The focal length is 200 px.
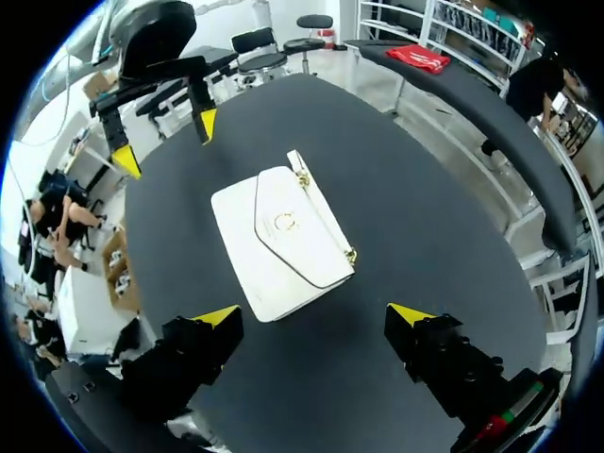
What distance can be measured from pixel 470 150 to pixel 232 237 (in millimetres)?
2090

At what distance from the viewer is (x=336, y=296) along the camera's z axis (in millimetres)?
273

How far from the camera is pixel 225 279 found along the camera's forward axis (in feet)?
0.94

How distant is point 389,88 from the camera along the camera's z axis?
5.612 feet

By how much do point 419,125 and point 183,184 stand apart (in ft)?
6.20

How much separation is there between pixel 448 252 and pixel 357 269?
171mm

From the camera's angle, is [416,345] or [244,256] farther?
[244,256]

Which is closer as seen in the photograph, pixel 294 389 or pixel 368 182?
pixel 294 389

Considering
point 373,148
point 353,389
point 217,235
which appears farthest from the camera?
point 373,148

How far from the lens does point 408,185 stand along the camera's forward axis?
1.107 feet

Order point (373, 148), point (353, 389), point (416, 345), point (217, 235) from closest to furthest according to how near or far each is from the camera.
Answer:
1. point (416, 345)
2. point (353, 389)
3. point (217, 235)
4. point (373, 148)

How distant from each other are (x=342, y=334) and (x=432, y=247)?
0.20 m

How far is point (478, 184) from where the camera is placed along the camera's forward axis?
121.8 cm

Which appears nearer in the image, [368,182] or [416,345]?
[416,345]

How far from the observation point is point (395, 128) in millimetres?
398

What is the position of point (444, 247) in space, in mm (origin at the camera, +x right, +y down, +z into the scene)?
(226, 24, 290)

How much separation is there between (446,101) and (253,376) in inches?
42.83

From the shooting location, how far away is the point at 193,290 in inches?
11.11

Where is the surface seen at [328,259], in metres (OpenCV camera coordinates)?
(0.019, 0.030, 0.233)

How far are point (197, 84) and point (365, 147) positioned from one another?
0.33 meters

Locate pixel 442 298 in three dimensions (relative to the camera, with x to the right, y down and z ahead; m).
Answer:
(0.208, 0.104, 0.259)

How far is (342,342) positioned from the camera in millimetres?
248

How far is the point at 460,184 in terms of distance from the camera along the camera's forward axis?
33.7cm
